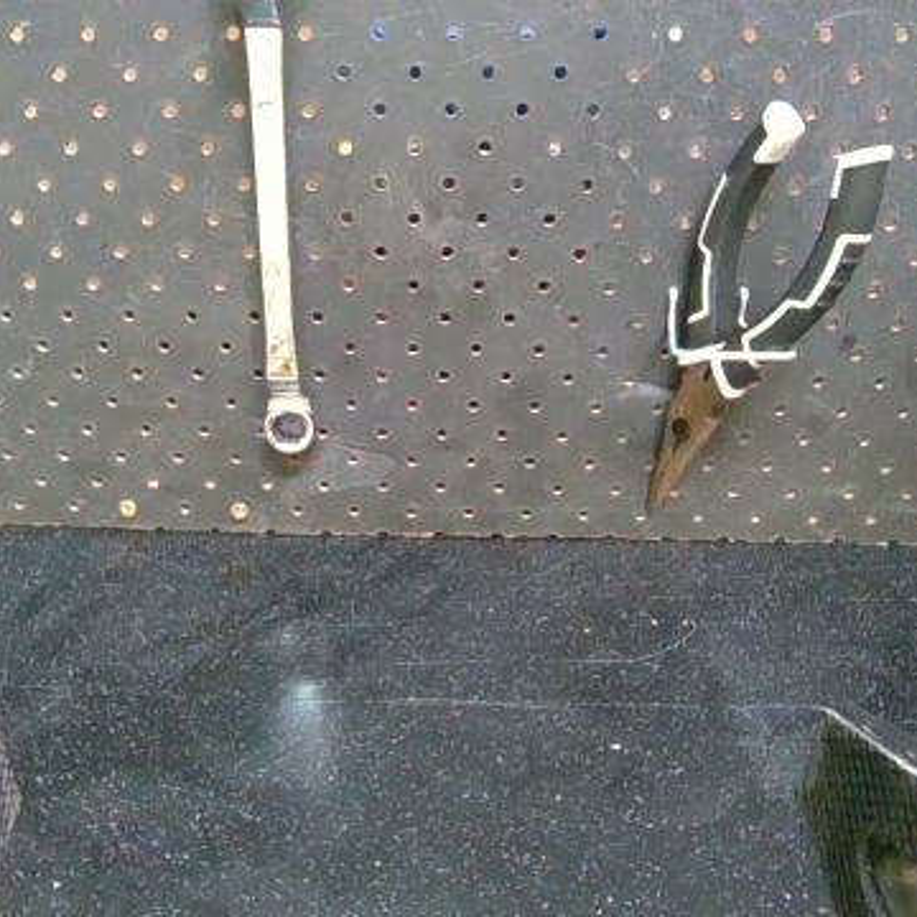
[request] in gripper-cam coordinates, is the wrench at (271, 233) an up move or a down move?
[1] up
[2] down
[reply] [1]
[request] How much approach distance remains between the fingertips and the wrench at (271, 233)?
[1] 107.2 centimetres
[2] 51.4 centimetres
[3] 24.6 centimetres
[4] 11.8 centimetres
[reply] [3]
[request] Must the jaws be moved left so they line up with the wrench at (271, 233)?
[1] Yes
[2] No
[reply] [1]
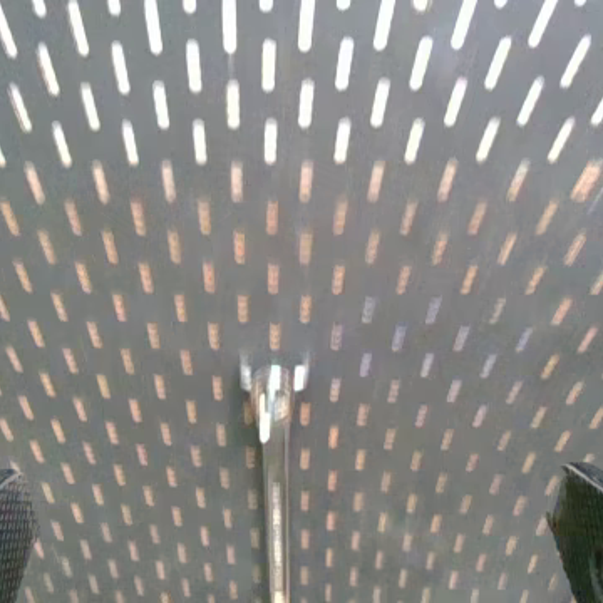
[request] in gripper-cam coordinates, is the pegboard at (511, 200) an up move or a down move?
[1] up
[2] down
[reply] [1]
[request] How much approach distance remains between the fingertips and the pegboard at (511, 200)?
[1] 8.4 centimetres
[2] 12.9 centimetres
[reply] [2]
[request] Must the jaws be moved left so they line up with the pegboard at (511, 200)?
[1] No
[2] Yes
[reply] [1]
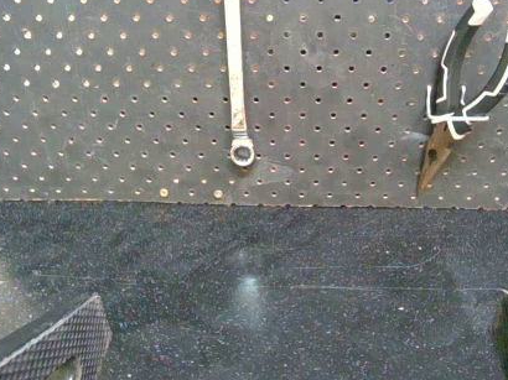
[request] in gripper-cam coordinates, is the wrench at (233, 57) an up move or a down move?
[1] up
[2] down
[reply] [1]
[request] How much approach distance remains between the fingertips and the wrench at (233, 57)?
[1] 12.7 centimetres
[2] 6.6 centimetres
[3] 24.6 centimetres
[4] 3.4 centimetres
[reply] [3]
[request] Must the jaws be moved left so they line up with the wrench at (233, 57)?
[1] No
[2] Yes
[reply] [2]
